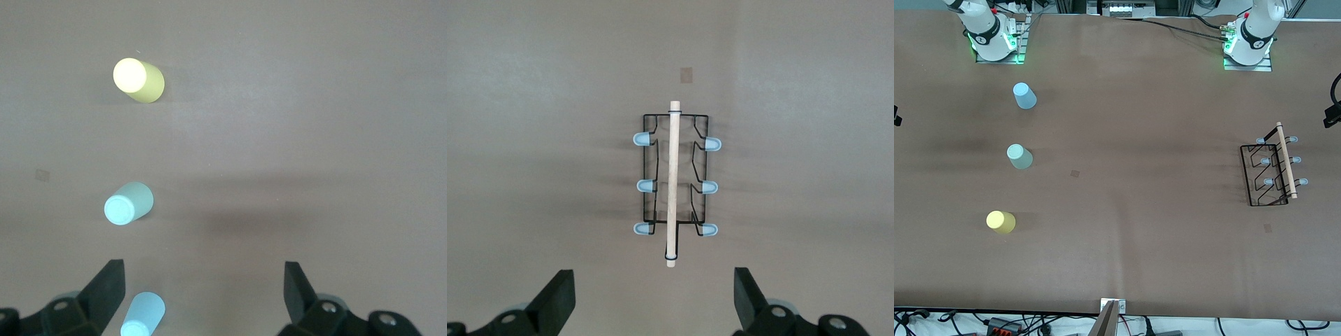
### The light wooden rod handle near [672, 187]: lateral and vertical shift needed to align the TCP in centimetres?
right 0.9 centimeters / up 1.5 centimeters

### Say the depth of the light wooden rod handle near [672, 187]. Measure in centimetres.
approx. 41.0 centimeters

